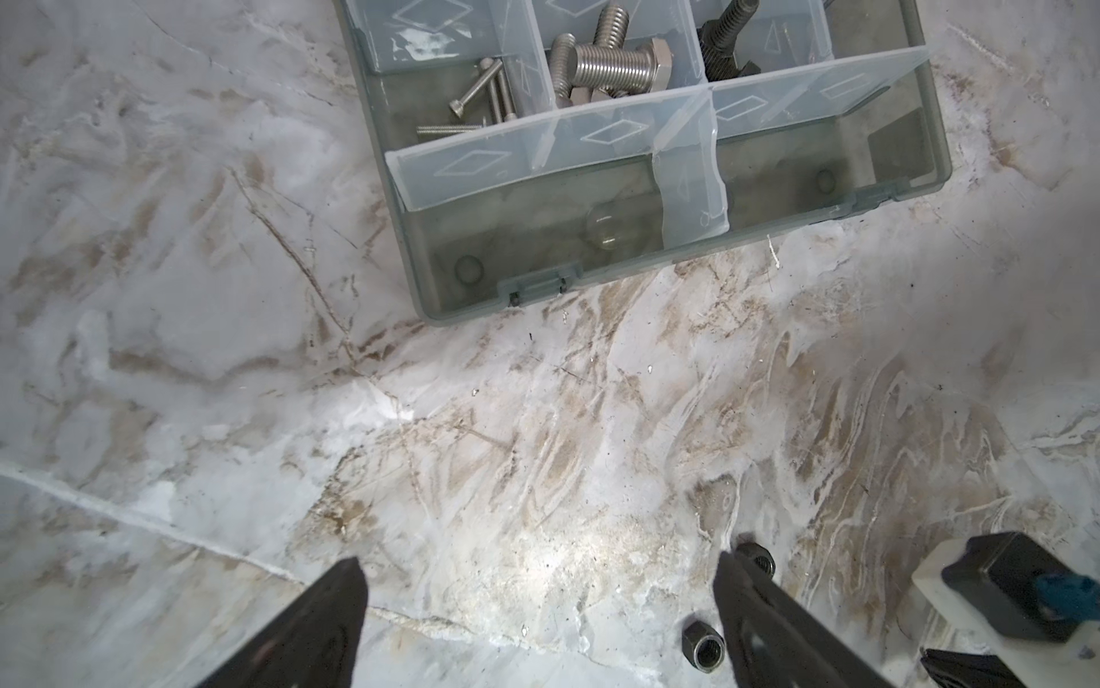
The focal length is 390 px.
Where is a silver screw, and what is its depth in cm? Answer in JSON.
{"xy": [490, 73], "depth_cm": 20.4}
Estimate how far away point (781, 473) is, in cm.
24.8
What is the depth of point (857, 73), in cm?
20.3
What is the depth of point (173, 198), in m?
0.184
